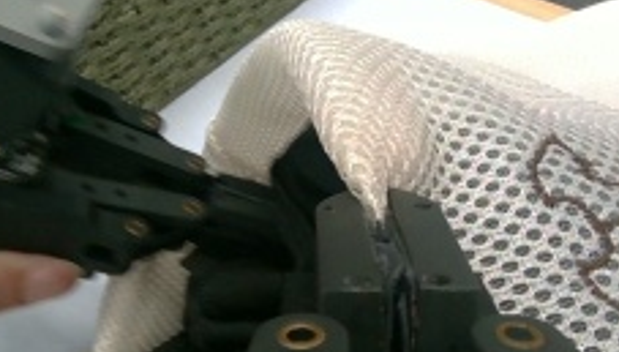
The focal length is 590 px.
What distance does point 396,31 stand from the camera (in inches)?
16.21

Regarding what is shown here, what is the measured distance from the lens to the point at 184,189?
19.9 cm

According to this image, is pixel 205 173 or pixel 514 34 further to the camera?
pixel 514 34

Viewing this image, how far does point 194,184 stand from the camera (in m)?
0.199

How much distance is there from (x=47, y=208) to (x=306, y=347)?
114 millimetres

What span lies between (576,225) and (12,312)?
28.4 cm

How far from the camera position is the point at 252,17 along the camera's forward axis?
41.0cm

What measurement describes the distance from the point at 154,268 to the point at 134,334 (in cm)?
2.3

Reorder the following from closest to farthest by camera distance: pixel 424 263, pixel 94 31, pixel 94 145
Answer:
1. pixel 424 263
2. pixel 94 145
3. pixel 94 31

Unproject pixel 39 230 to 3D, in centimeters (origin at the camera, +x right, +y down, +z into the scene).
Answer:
(-7.2, 1.5, 15.8)

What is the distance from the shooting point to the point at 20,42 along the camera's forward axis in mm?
124

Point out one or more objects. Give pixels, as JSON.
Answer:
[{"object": "mesh bag", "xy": [590, 113]}]

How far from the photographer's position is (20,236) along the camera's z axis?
0.157 metres

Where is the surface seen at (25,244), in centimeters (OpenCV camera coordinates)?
(-7.6, 1.8, 15.9)

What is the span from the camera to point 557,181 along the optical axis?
0.152 m

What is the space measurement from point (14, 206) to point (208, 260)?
0.062m

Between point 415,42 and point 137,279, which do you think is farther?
point 415,42

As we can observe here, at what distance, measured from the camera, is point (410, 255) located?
0.085 meters
